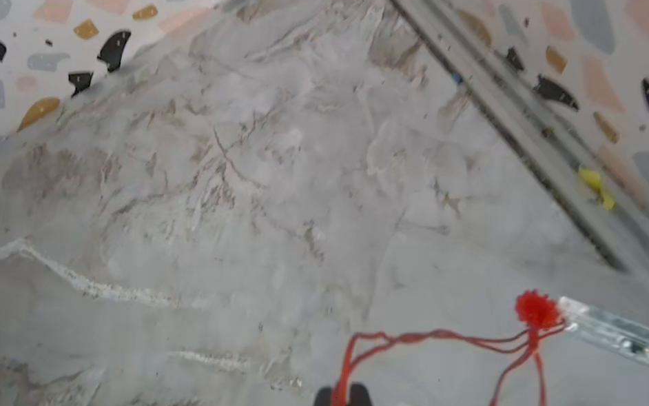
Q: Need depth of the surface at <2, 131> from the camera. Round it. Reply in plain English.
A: Measured from the camera, the surface at <2, 131> is 54 centimeters away.
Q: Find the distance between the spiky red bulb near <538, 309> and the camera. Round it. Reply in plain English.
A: The spiky red bulb near <538, 309> is at a depth of 31 centimeters.
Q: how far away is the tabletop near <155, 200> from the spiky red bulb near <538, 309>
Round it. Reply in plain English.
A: Measured point to point, the spiky red bulb near <538, 309> and the tabletop near <155, 200> are 32 centimeters apart.
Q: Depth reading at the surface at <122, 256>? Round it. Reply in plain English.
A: Looking through the camera, the surface at <122, 256> is about 42 centimeters away.
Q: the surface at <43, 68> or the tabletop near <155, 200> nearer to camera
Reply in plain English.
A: Of the two, the surface at <43, 68> and the tabletop near <155, 200>, the one nearest the camera is the tabletop near <155, 200>.
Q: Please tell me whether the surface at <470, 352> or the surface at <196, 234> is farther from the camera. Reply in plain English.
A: Comparing the surface at <196, 234> and the surface at <470, 352>, the more distant object is the surface at <196, 234>.
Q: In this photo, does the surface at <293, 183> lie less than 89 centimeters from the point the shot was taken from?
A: yes
